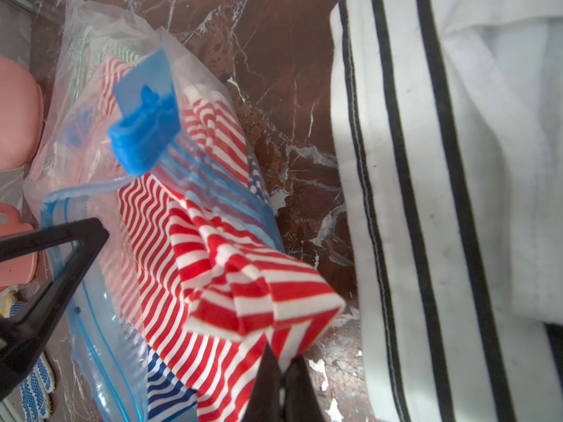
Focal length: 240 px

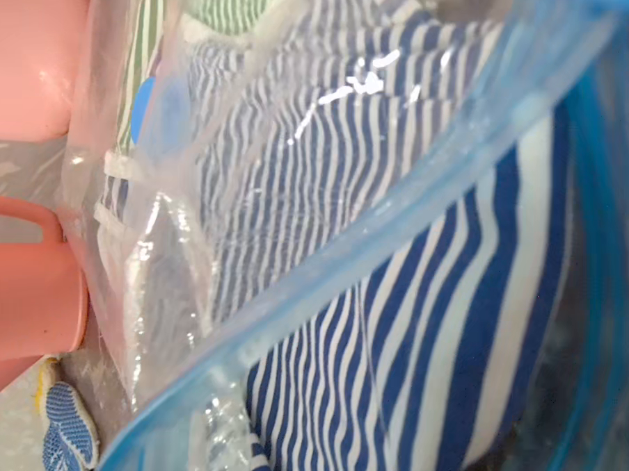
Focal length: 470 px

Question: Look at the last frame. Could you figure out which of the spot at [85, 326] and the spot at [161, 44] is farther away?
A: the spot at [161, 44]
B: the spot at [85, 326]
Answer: B

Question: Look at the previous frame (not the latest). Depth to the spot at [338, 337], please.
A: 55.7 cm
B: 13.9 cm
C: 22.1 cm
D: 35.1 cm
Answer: B

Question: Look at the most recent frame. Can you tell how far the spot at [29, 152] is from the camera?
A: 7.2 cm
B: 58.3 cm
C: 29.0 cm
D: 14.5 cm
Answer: B

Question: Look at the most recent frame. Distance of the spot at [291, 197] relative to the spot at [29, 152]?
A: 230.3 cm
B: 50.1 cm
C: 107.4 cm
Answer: B

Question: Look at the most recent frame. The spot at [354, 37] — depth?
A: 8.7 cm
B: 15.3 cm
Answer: B

